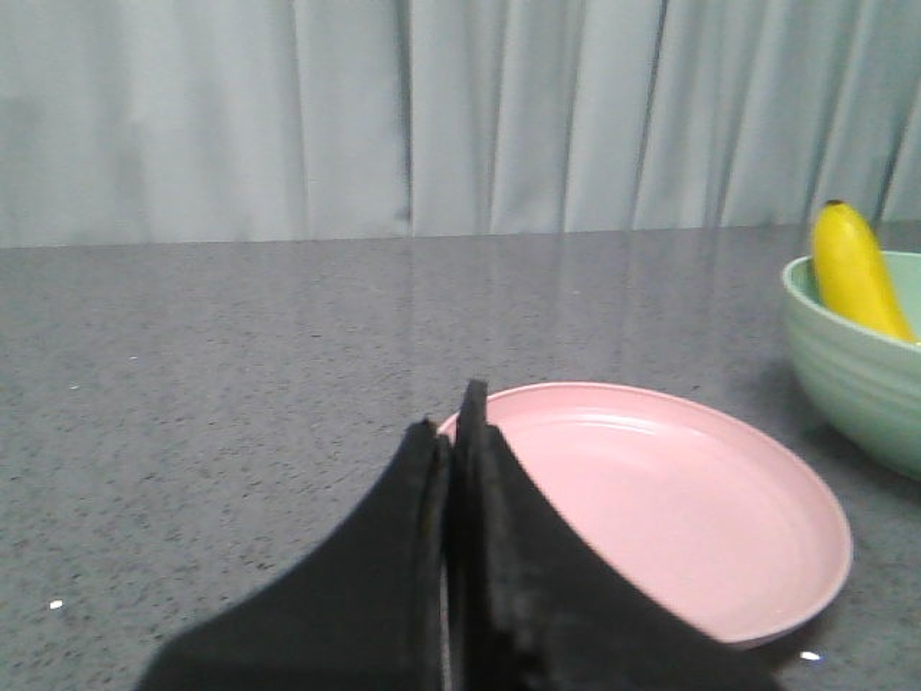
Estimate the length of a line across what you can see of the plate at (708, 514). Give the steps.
Actual span ≈ 19.3 cm
Edge pixels: (534, 384), (827, 604)
Span in pixels = √((827 − 534)² + (604 − 384)²) = 366 px
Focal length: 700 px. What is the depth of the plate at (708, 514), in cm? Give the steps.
Distance from the camera = focal length × actual span ÷ span in pixels = 700 × 19.3 ÷ 366 = 36.9 cm
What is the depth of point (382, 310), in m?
0.605
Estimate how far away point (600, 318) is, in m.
0.605
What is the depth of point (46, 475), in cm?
37.3
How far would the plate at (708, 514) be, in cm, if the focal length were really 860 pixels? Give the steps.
Distance from the camera = focal length × actual span ÷ span in pixels = 860 × 19.3 ÷ 366 = 45.3 cm
